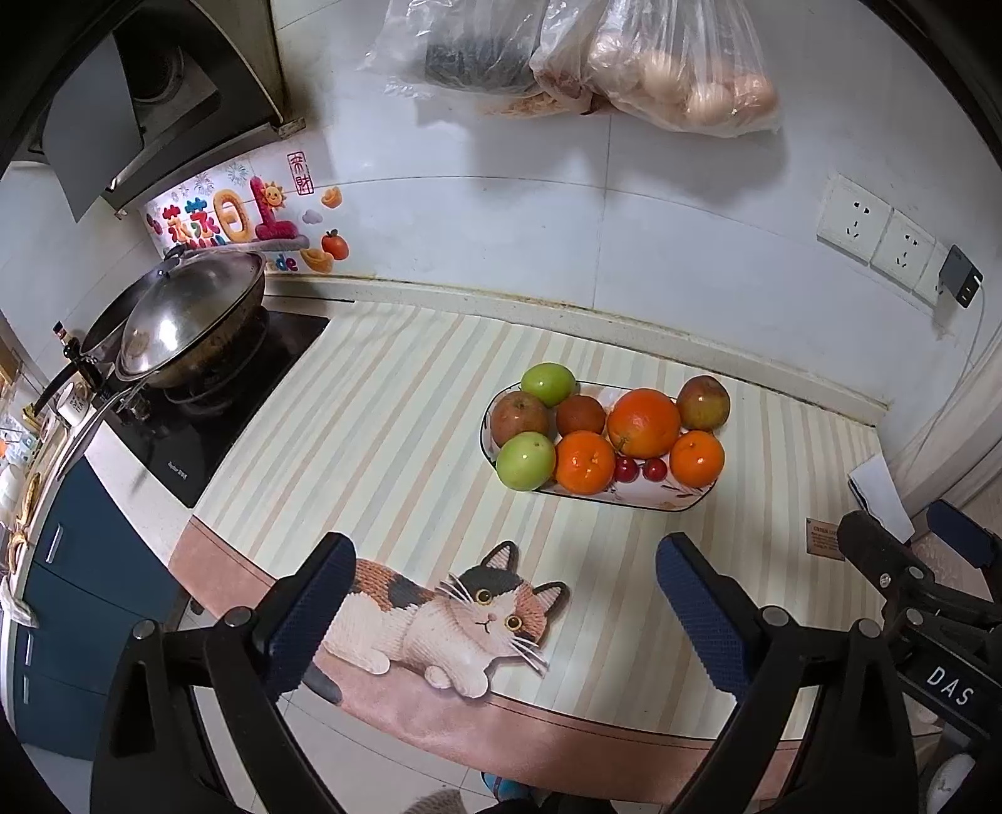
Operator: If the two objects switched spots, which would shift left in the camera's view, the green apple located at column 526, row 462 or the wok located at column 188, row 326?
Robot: the green apple
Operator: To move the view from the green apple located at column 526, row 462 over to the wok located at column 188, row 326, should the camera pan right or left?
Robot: left
